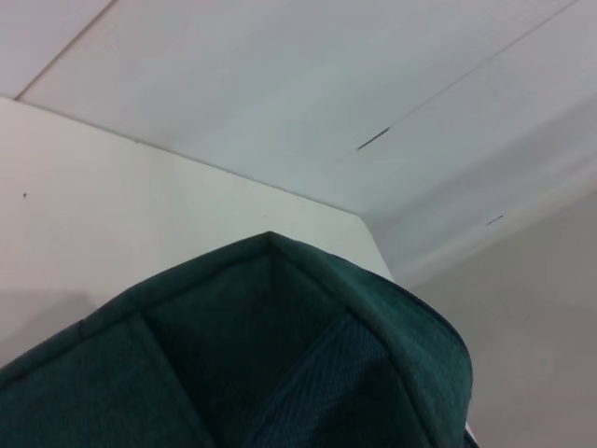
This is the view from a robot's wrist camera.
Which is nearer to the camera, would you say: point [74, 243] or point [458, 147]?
Point [74, 243] is nearer the lens.

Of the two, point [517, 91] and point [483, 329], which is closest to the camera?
That's point [517, 91].

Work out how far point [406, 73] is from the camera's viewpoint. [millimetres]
562 millimeters, roughly.

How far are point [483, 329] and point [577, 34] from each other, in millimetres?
The distance is about 1137 millimeters.

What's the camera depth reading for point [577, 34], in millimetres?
It's 630 millimeters away.

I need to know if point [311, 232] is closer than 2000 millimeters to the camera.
yes

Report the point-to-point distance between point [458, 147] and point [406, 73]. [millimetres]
Just about 270 millimeters.

